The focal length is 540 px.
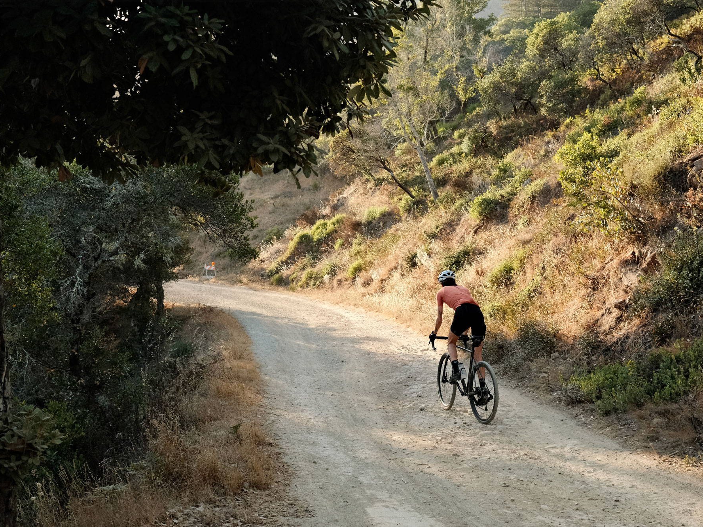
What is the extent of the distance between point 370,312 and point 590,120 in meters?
10.6

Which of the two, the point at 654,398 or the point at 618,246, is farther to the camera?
the point at 618,246

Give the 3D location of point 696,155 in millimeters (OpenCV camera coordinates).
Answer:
(7093, -2216, 11191)

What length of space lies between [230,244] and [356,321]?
15.9ft

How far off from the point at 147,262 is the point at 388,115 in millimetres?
14219

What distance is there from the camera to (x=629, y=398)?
796 centimetres

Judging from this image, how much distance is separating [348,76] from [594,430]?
6.28m

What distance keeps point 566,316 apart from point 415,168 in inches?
851

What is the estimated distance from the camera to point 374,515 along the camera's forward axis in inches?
228

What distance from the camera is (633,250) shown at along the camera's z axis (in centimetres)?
1081

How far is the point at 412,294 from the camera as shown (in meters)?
17.8

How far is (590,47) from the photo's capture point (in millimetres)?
23536

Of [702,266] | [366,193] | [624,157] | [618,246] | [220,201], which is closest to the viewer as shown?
[702,266]

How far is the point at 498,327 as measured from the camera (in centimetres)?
1225

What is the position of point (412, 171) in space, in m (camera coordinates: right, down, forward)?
(3.53, -5.37, 31.49)

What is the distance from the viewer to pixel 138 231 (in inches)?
619

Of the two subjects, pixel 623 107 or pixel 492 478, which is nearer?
pixel 492 478

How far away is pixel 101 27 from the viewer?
11.0ft

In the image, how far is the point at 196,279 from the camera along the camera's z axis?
35.3 m

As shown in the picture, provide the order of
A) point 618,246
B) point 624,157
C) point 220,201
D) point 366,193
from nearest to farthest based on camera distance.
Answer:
1. point 618,246
2. point 624,157
3. point 220,201
4. point 366,193

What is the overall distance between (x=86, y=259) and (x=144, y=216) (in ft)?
6.74

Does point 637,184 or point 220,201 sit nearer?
point 637,184

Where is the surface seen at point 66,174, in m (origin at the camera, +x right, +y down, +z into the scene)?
(-2.53, -0.79, 4.72)
